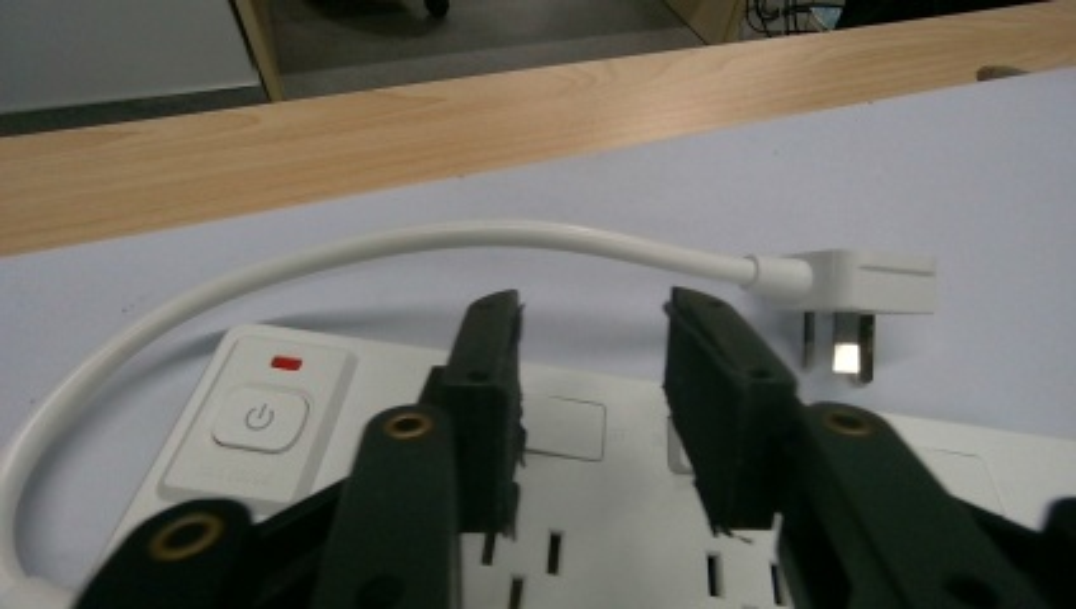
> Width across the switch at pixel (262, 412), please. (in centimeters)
Around 1.8 centimeters, I'd say.
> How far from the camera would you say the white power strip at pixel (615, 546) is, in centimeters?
10.9 centimeters or so.
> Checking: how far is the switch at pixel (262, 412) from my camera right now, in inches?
Around 4.6 inches.
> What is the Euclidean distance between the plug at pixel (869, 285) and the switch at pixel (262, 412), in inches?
About 6.0 inches apart.
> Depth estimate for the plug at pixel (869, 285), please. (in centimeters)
14.5 centimeters from the camera.
